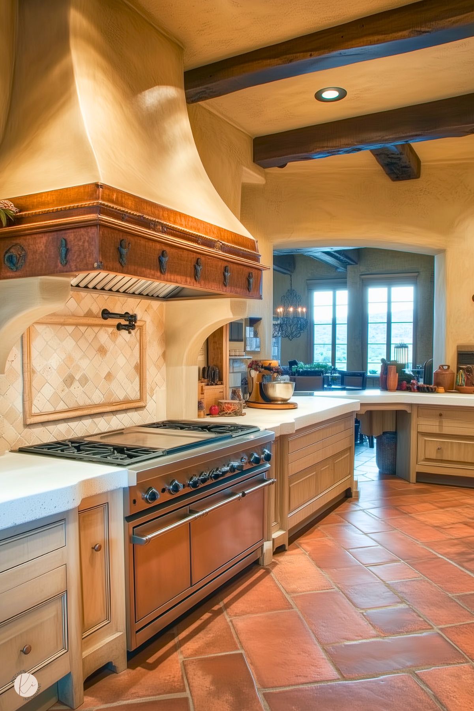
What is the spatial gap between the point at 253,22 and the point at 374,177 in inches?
115

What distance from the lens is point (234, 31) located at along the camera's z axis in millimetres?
3088

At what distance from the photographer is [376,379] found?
1158cm

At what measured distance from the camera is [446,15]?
2781 millimetres

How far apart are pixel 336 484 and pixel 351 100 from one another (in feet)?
10.4

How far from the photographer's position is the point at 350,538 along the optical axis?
3848mm

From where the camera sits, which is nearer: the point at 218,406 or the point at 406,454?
the point at 218,406

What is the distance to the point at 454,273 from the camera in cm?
564

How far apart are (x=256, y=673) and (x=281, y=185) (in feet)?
14.9

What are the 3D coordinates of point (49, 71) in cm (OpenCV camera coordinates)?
(-87, -132, 240)

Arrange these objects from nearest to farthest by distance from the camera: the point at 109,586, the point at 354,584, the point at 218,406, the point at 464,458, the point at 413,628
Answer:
the point at 109,586 → the point at 413,628 → the point at 354,584 → the point at 218,406 → the point at 464,458

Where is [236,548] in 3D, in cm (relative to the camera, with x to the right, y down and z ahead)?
(0, 111, 298)

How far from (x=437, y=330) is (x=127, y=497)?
4691mm

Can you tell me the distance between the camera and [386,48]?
9.93ft

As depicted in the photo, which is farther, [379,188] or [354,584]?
[379,188]

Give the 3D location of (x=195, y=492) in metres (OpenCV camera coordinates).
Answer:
(-0.21, 0.70, 2.62)

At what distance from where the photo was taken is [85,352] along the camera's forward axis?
2924 millimetres

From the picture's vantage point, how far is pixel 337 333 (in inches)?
506

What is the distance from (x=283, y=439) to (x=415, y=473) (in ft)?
8.55

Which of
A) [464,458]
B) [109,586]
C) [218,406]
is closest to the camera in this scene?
[109,586]

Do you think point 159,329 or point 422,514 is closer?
point 159,329

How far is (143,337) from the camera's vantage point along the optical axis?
3.38 m

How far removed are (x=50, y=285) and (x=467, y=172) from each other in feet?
16.0
